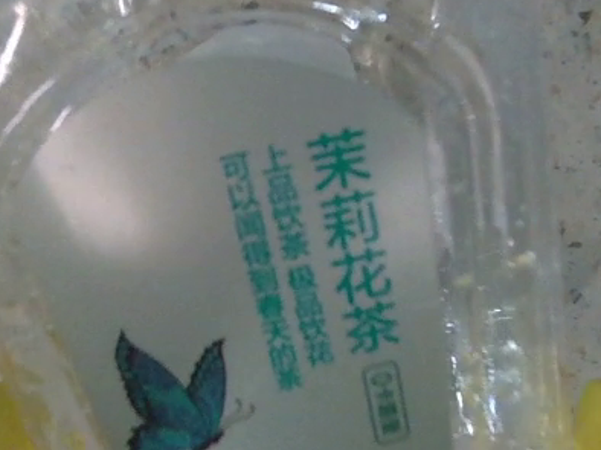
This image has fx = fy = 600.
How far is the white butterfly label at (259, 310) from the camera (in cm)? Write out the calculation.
Physical span ≈ 3.1 cm
Opposite edges: (61, 334), (439, 290)
Span in pixels = √((439 − 61)² + (334 − 290)²) = 381 px
Distance = focal length × physical span ÷ span in pixels = 600 × 3.1 ÷ 381 = 4.9 cm
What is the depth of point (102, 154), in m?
0.04
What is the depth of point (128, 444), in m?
0.05
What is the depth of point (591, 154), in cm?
10.3
